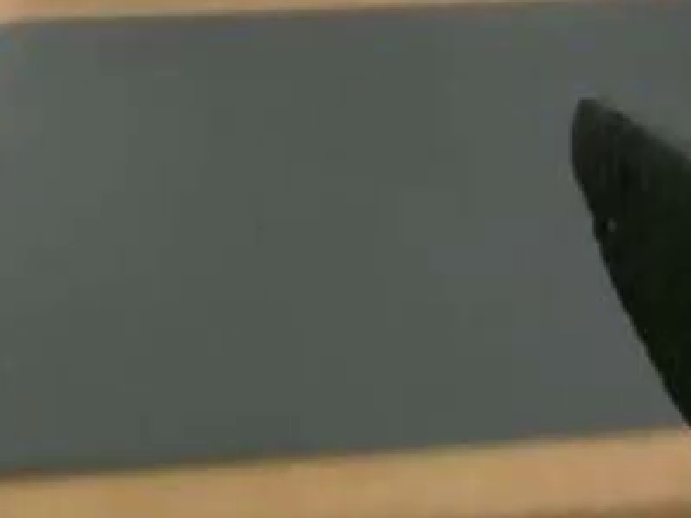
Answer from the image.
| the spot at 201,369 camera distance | 27.9 cm. |
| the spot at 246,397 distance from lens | 27.2 cm. |
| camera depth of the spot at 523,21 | 60.0 cm. |
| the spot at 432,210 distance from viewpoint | 37.4 cm. |
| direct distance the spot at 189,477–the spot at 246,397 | 2.7 cm. |
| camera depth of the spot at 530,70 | 52.0 cm. |
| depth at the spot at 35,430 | 25.0 cm. |
